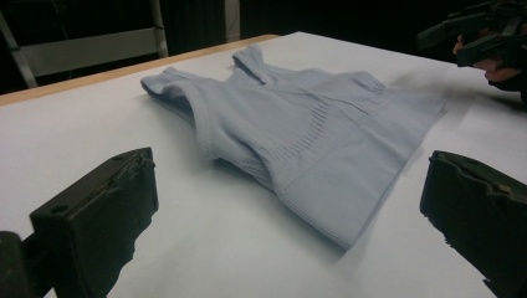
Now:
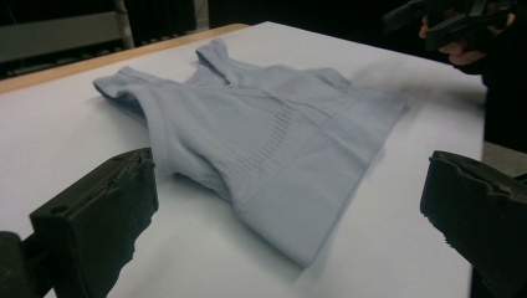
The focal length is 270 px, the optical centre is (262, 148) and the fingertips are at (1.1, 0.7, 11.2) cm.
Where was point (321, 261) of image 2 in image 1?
[361, 246]
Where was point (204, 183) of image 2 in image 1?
[245, 168]
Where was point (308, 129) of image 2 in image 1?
[345, 124]
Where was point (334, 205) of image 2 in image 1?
[373, 196]
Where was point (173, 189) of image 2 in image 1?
[213, 175]
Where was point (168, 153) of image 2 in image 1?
[212, 139]
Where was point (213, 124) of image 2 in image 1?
[253, 116]
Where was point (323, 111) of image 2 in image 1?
[360, 108]
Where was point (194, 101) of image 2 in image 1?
[235, 95]
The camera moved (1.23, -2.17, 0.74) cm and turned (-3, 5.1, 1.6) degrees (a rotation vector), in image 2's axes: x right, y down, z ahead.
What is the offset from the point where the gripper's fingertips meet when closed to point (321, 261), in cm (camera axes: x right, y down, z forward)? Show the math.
Same point in image 1: (361, 246)
Lens distortion: small
Without the rotation = (361, 246) rotated by (3, -5.1, -1.6) degrees = (335, 225)
Disparity in y = 225 - 261 = -36 px
Pixels from centre = 225 - 148 = 77 px
Depth = (focal length * move down - pixels from centre * move ahead) / disparity = (270 * (-2.17) - 77 * 0.74) / (-36) = (-585.9 - 56.98) / (-36) = -642.88 / (-36) = 17.9 cm
Right of the camera = (x - centre x) * depth / focal length = (321 - 262) * 17.9 / 270 = 3.9 cm
Down from the camera = (y - centre y) * depth / focal length = (261 - 148) * 17.9 / 270 = 7.5 cm
From the fingertips = (right, down, depth) - fingertips = (3.9, 7.5, 17.9) - (1.1, 0.7, 11.2) = (2.8, 6.8, 6.7) cm
Would closing now pinch that exact spot? no
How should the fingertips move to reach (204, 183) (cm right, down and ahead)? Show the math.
Same point in image 1: (245, 168)
Lens distortion: small
Without the rotation = (245, 168) rotated by (3, -5.1, -1.6) degrees = (221, 155)
Disparity in y = 155 - 183 = -28 px
Pixels from centre = 155 - 148 = 7 px
Depth = (focal length * move down - pixels from centre * move ahead) / disparity = (270 * (-2.17) - 7 * 0.74) / (-28) = (-585.9 - 5.18) / (-28) = -591.08 / (-28) = 21.1 cm
Right of the camera = (x - centre x) * depth / focal length = (204 - 262) * 21.1 / 270 = -4.5 cm
Down from the camera = (y - centre y) * depth / focal length = (183 - 148) * 21.1 / 270 = 2.7 cm
From the fingertips = (right, down, depth) - fingertips = (-4.5, 2.7, 21.1) - (1.1, 0.7, 11.2) = (-5.6, 2.0, 9.9) cm
Would closing now pinch that exact spot? no
